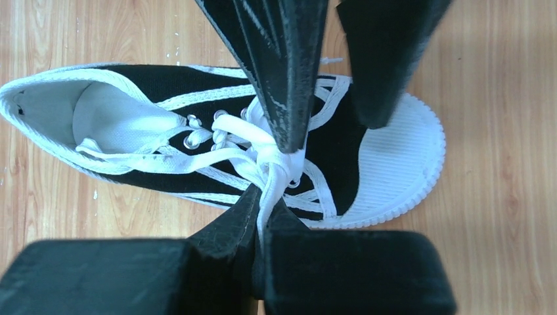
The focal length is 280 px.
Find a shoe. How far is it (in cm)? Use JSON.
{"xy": [155, 127], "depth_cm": 17.0}
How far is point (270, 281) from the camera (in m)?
0.031
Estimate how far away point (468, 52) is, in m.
0.186
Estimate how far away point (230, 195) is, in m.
0.160
